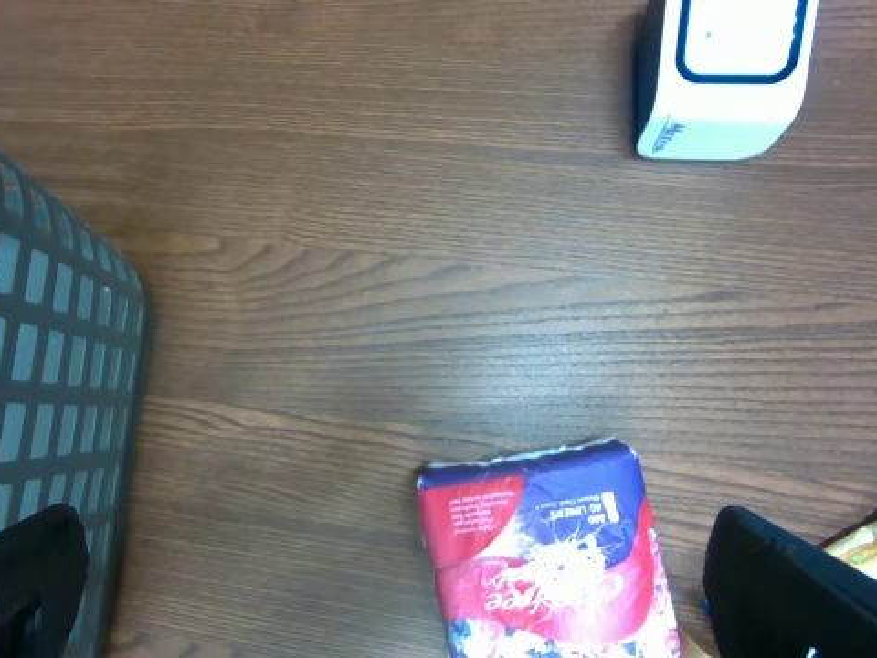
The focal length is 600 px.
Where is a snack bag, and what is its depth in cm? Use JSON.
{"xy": [539, 536], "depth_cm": 34.2}
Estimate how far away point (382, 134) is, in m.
0.453
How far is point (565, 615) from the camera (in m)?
0.334
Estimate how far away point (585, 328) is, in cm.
41.6
